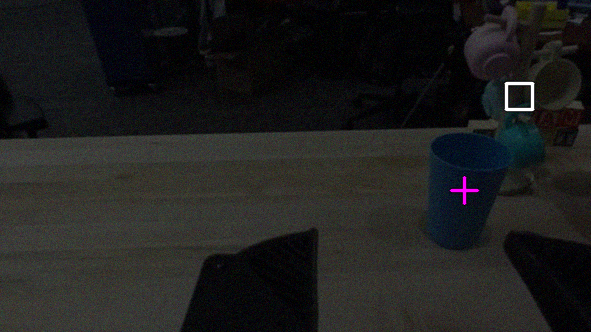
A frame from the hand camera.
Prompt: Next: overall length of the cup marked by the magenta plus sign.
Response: 0.117 meters

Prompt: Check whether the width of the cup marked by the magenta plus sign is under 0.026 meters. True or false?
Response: false

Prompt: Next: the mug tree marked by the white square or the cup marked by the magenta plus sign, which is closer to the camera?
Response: the cup

